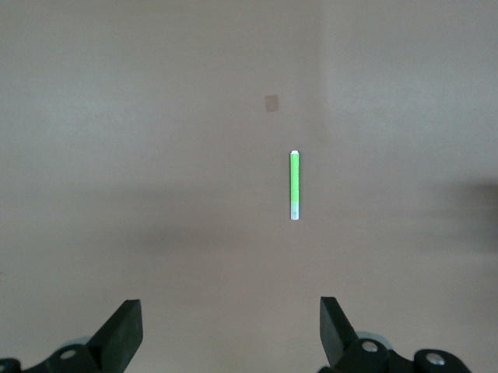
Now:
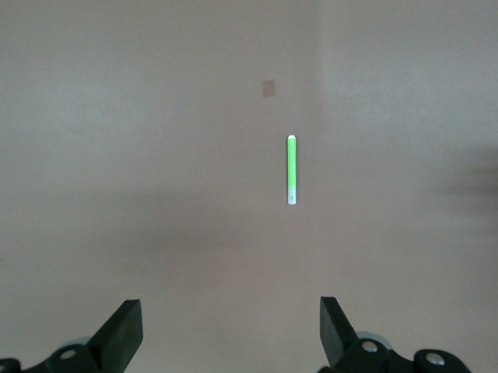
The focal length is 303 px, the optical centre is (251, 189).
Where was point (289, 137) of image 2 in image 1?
[292, 152]
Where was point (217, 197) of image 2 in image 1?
[219, 212]
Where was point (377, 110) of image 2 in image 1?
[381, 126]
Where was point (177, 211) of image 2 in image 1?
[179, 226]
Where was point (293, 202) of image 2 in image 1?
[296, 217]
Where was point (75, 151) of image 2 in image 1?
[77, 164]
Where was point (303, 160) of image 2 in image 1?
[306, 175]
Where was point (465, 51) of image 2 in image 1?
[470, 67]
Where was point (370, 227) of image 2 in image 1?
[374, 242]
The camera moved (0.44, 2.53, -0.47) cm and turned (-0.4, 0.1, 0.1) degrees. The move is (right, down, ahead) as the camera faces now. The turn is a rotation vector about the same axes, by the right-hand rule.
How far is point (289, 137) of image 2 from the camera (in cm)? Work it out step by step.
Same point in image 1: (292, 152)
Lens distortion: small
Corrected for the turn = (292, 152) rotated by (0.4, -0.1, -0.1) degrees = (291, 150)
Parallax in y = 150 - 137 = 13 px
Pixels from centre = 150 - 189 = -39 px
Depth = (focal length * move down - pixels from centre * move ahead) / parallax = (303 * 2.53 - (-39) * (-0.47)) / 13 = (766.59 - 18.33) / 13 = 748.26 / 13 = 57.6 cm
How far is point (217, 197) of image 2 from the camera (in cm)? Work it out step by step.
Same point in image 1: (219, 212)
Lens distortion: small
Corrected for the turn = (219, 212) rotated by (0.4, -0.1, -0.1) degrees = (219, 210)
Parallax in y = 210 - 197 = 13 px
Pixels from centre = 210 - 189 = 21 px
Depth = (focal length * move down - pixels from centre * move ahead) / parallax = (303 * 2.53 - 21 * (-0.47)) / 13 = (766.59 - (-9.87)) / 13 = 776.46 / 13 = 59.7 cm
